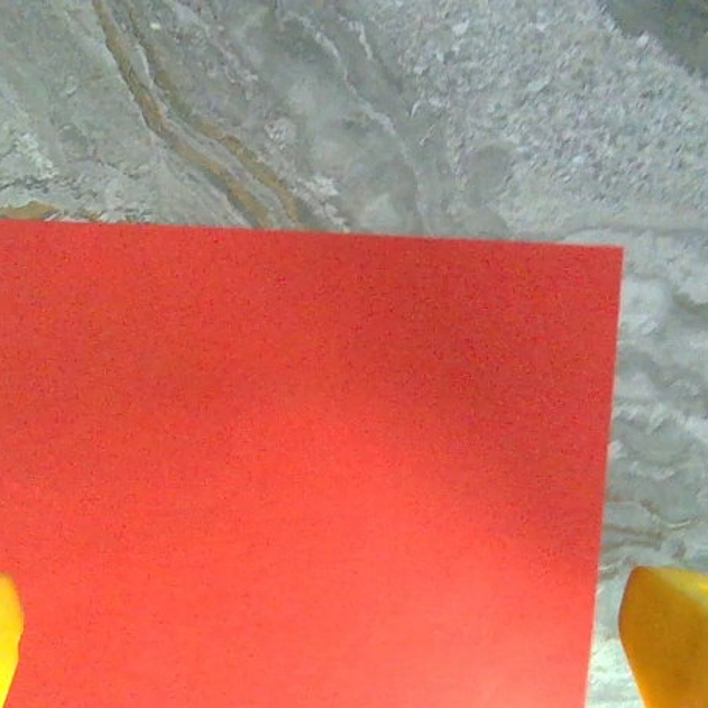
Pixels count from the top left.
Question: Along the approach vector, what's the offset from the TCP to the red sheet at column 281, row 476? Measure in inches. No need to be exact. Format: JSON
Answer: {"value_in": 2}

